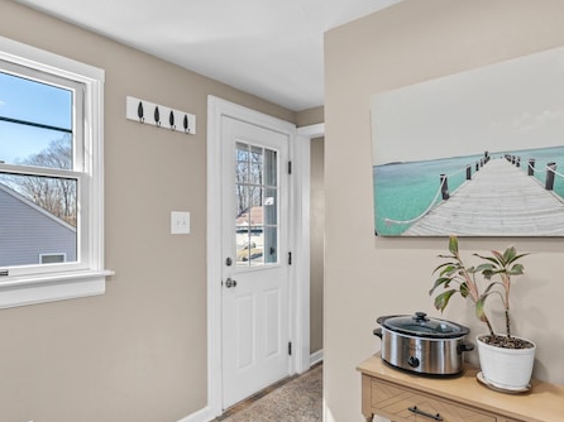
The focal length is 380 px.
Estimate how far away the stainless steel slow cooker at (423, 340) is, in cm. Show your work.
Endpoints: (376, 321), (473, 349)
Real size ~ 37.4 cm
Size in the image = sqrt((473 - 376)**2 + (349 - 321)**2) = 101 px
Depth = focal length * real size / size in the image = 380 * 37.4 / 101 = 140.7 cm
